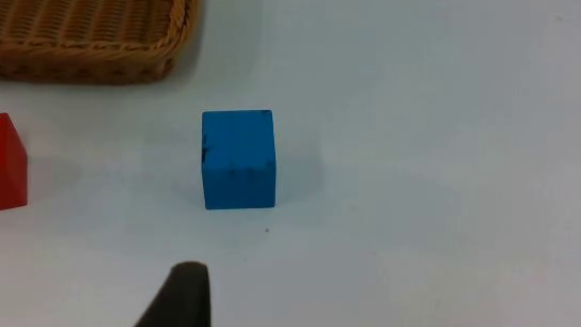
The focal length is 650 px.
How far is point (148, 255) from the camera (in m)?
0.437
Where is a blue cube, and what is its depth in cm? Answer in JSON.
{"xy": [237, 139], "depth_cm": 43.4}
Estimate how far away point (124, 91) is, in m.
0.535
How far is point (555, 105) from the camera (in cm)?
51.4
